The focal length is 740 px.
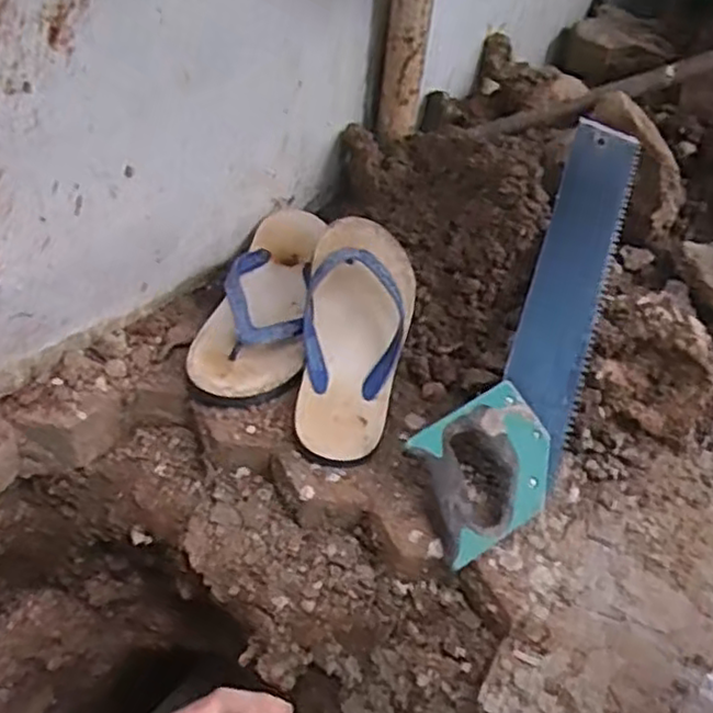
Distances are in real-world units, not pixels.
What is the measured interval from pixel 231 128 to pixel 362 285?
0.20 metres

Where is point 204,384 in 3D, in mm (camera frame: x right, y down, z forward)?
(-140, 26, 678)

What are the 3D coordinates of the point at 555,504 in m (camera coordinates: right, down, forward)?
(0.176, 0.131, 0.652)

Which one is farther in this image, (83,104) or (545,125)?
(545,125)

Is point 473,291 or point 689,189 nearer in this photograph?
point 473,291

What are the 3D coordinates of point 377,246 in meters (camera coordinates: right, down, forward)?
(0.022, -0.115, 0.766)

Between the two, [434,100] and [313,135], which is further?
[434,100]

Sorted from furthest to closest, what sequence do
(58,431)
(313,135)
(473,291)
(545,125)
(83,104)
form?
(545,125) → (313,135) → (473,291) → (58,431) → (83,104)

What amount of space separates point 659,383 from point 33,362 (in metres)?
0.60

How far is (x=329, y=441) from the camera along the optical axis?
0.65m

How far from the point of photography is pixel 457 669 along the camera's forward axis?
0.59 metres

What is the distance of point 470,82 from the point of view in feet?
3.52

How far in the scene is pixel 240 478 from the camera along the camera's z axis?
68.9 centimetres

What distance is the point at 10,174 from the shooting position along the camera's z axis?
557 millimetres

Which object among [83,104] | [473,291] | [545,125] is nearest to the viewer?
[83,104]

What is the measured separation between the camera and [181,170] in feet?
2.30

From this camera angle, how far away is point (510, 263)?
74.9 centimetres

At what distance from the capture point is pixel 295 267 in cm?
81.5

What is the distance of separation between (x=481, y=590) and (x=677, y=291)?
0.49 meters

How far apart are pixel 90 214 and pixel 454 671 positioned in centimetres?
48.7

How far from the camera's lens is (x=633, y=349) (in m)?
0.73

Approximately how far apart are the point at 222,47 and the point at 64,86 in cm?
16.8

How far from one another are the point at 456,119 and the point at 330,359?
45.9 cm
